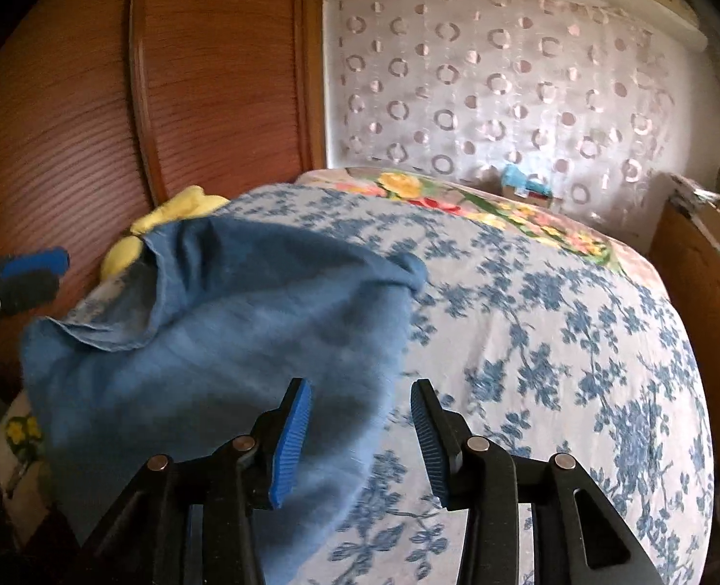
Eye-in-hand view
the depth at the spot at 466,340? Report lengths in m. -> about 0.214 metres
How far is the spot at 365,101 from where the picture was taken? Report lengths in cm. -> about 191.9 centimetres
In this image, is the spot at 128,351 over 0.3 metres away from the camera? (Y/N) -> N
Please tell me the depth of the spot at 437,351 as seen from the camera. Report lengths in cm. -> about 20.6 centimetres
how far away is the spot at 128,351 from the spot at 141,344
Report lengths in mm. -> about 11 millimetres
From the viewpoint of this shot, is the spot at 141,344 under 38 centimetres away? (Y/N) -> Y
